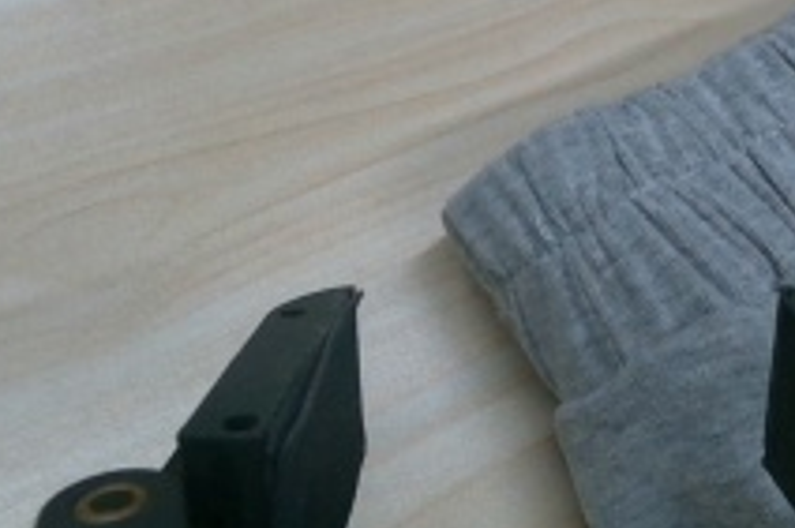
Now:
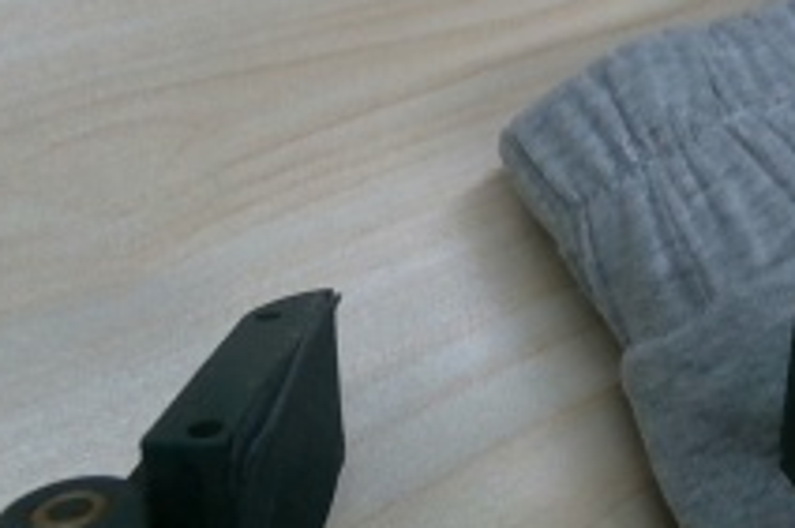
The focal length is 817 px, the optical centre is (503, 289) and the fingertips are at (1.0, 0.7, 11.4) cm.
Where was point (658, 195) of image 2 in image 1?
[571, 270]
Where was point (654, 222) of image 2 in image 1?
[569, 295]
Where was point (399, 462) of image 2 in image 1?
[369, 506]
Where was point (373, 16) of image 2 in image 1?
[339, 87]
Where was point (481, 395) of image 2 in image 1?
[443, 441]
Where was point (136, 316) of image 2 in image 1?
[124, 380]
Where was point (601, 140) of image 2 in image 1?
[519, 221]
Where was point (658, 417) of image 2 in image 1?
[583, 470]
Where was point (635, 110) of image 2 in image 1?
[547, 192]
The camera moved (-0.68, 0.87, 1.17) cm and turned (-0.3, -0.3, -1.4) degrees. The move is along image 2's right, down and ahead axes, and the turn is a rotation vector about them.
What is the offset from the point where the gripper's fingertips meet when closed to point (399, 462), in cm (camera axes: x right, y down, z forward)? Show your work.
Same point in image 1: (369, 506)
Lens distortion: small
Without the rotation = (369, 506) rotated by (0.3, 0.3, 1.4) degrees = (368, 498)
Shift in y = 498 - 462 = 36 px
Pixels from centre = 498 - 289 = 209 px
Depth = (focal length · move down - pixels from centre · move ahead) / shift = (817 · 0.87 - 209 · 1.17) / 36 = (710.79 - 244.53) / 36 = 466.26 / 36 = 13.0 cm
Right of the camera = (x - centre x) · depth / focal length = (399 - 503) · 13.0 / 817 = -1.7 cm
Down from the camera = (y - centre y) · depth / focal length = (462 - 289) · 13.0 / 817 = 2.8 cm
From the fingertips = (right, down, depth) - fingertips = (-1.7, 2.8, 13.0) - (1.0, 0.7, 11.4) = (-2.7, 2.1, 1.6) cm
Between the fingers? no
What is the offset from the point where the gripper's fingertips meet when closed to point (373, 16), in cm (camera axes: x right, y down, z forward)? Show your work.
Same point in image 1: (339, 87)
Lens distortion: small
Without the rotation = (339, 87) rotated by (0.3, 0.3, 1.4) degrees = (348, 79)
Shift in y = 79 - 16 = 63 px
Pixels from centre = 79 - 289 = -210 px
Depth = (focal length · move down - pixels from centre · move ahead) / shift = (817 · 0.87 - (-210) · 1.17) / 63 = (710.79 - (-245.7)) / 63 = 956.49 / 63 = 15.2 cm
Right of the camera = (x - centre x) · depth / focal length = (373 - 503) · 15.2 / 817 = -2.4 cm
Down from the camera = (y - centre y) · depth / focal length = (16 - 289) · 15.2 / 817 = -5.1 cm
From the fingertips = (right, down, depth) - fingertips = (-2.4, -5.1, 15.2) - (1.0, 0.7, 11.4) = (-3.4, -5.8, 3.8) cm
Between the fingers? no
